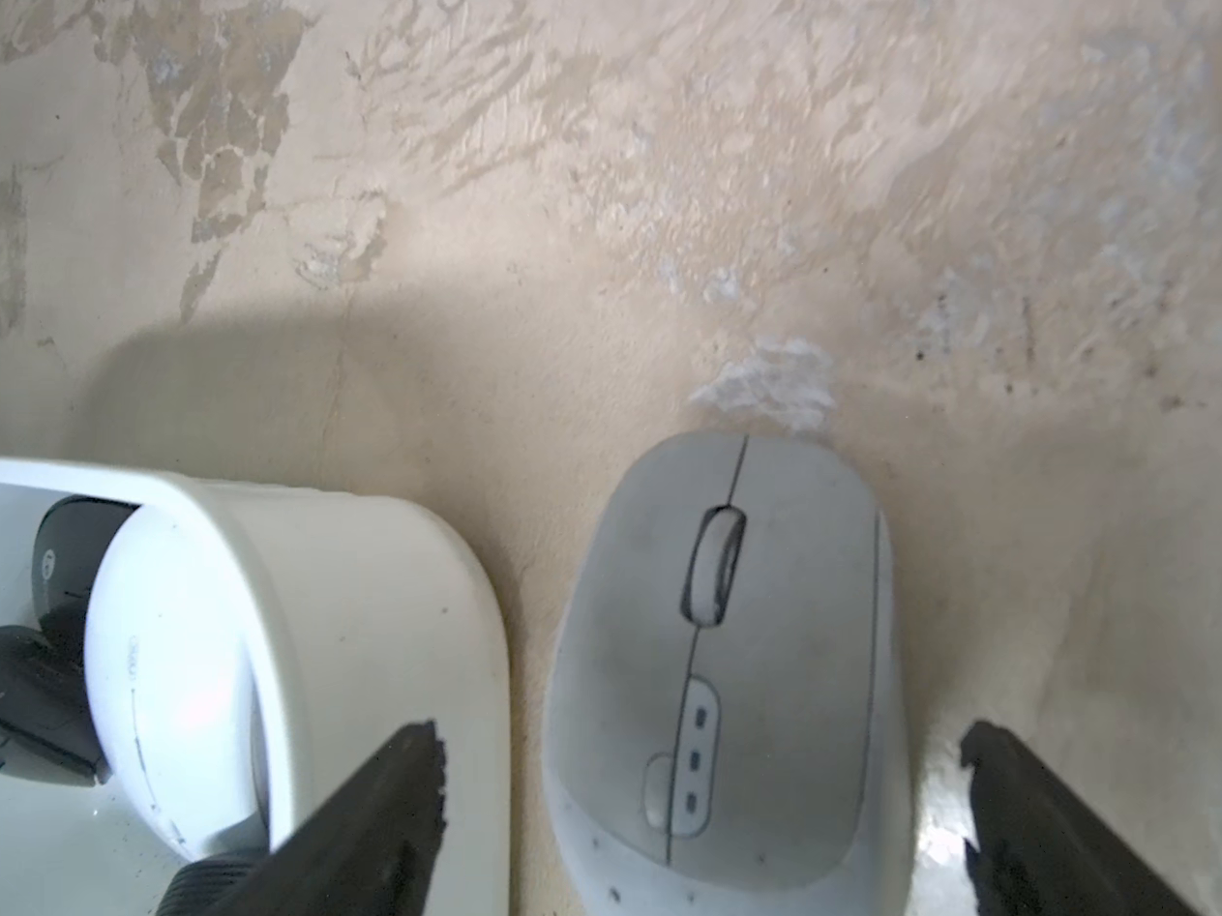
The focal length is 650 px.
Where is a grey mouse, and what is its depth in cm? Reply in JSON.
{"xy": [728, 680], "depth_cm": 10.6}
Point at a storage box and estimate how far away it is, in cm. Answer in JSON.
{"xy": [387, 547], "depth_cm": 14.5}
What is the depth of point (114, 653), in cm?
18.2
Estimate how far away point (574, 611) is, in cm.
12.3
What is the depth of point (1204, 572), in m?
0.105
